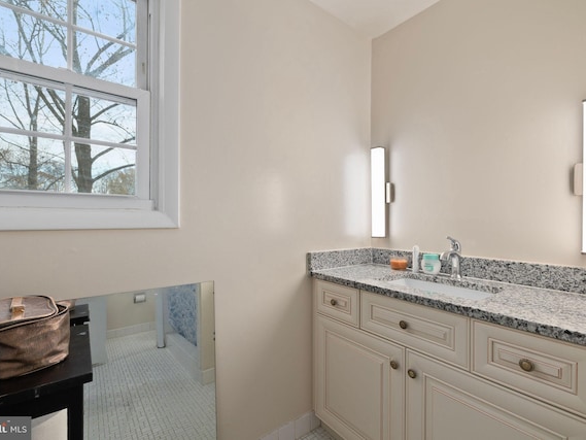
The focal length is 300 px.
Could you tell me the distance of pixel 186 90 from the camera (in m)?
1.36

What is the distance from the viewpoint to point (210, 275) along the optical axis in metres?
1.44

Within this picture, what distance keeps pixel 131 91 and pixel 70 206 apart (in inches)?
21.8

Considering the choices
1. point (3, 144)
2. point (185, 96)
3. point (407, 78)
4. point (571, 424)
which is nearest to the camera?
point (571, 424)

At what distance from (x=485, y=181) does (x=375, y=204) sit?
659mm

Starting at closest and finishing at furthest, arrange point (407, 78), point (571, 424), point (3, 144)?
point (571, 424), point (3, 144), point (407, 78)

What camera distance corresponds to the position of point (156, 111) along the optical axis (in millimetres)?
1337

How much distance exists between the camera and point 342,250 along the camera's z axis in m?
1.94

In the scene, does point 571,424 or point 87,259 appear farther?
point 87,259

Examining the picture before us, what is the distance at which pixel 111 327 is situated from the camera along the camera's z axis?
1.19m

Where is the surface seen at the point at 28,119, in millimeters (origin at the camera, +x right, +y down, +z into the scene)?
(-985, -376, 1106)

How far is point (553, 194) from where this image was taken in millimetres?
1373

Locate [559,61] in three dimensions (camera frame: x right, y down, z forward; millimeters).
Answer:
(1192, -709, 1357)

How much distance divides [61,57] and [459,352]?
190cm

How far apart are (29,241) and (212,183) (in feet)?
2.35

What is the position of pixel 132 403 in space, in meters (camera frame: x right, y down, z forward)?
(-0.65, 0.74, 1.21)

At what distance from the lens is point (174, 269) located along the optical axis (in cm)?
134

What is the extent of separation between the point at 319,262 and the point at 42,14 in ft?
5.49

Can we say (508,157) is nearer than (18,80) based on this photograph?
No

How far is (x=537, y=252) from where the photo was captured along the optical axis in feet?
4.69

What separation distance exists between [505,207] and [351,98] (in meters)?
1.13

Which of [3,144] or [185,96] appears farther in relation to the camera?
[185,96]

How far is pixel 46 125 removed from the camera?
3.74 ft
